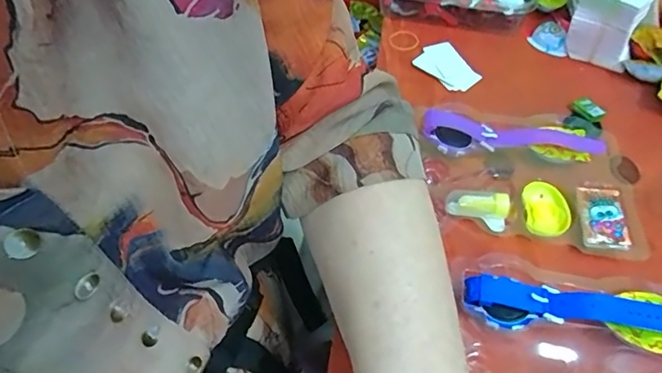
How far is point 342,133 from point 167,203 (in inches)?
3.83

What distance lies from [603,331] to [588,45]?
0.288 m

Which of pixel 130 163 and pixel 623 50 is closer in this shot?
pixel 130 163

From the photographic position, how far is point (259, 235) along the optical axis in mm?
301

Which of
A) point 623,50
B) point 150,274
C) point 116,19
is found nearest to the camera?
point 116,19

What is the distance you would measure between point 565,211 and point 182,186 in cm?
28.5

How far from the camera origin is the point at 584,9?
46.5 cm

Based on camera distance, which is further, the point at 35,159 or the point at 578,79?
the point at 578,79

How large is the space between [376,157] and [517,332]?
167 millimetres

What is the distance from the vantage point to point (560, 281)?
326 mm

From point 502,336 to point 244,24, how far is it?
0.848 ft

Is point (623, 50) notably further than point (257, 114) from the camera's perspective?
Yes

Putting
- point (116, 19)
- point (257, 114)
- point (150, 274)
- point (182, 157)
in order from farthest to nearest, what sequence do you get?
point (150, 274) > point (257, 114) > point (182, 157) > point (116, 19)

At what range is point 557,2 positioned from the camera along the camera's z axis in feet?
1.716

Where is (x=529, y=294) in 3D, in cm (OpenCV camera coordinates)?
(13.0, 7.0, 32.1)

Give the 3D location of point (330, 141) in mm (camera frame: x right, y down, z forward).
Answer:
(0, -24, 268)

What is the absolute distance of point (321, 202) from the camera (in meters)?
0.275

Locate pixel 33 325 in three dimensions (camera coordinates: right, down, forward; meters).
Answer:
(-0.128, 0.060, 0.212)

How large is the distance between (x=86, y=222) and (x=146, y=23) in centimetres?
8.7

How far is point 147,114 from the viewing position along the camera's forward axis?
209 mm

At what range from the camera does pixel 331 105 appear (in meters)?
0.257

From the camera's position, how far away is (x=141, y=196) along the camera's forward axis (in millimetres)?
236

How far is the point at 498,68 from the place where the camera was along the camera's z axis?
1.629 feet
